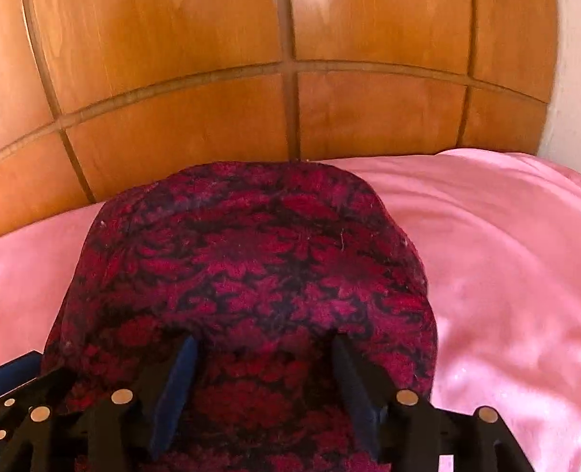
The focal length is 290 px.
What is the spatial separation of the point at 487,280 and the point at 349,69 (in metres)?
0.44

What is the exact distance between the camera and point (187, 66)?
0.42 meters

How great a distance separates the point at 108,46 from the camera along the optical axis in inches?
13.56

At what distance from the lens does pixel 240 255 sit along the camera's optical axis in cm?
11.4

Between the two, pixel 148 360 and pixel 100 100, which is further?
pixel 100 100

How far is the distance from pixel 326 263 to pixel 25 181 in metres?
0.65

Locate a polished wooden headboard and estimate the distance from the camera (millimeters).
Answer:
[176,46], 391 millimeters

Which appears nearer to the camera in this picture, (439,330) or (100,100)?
(439,330)

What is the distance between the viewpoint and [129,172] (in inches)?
19.83

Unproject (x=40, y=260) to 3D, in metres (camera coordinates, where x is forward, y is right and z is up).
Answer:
(0.323, -0.371, -0.025)

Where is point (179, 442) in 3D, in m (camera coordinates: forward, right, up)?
(0.075, -0.036, -0.069)

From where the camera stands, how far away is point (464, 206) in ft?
1.18

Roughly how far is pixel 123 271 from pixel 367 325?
0.10m

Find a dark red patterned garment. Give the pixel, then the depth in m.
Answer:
(257, 275), 0.111 m

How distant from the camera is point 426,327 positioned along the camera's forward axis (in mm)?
116

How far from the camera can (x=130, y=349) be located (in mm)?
95

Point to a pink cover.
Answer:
(515, 275)

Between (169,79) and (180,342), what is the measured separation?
0.48m

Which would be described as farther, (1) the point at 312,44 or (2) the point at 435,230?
(1) the point at 312,44

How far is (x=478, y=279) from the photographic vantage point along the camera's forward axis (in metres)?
0.26
